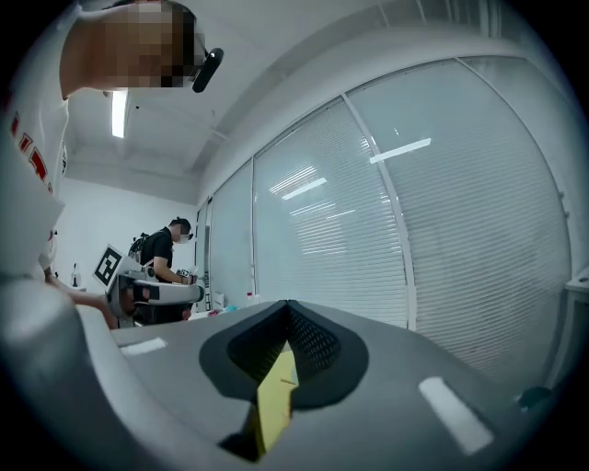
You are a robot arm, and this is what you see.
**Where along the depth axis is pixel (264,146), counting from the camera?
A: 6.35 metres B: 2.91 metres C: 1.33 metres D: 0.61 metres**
C: 1.33 metres

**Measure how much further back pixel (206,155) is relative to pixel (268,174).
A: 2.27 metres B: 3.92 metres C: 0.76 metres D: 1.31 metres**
D: 1.31 metres

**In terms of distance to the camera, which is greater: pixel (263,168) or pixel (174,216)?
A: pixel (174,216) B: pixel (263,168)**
A: pixel (174,216)

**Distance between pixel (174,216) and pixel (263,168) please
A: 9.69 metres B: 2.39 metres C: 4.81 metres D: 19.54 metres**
B: 2.39 metres

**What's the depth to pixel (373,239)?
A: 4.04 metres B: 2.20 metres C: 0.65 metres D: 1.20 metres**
C: 0.65 metres

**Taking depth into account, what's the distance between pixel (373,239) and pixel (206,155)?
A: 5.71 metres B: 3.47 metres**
B: 3.47 metres

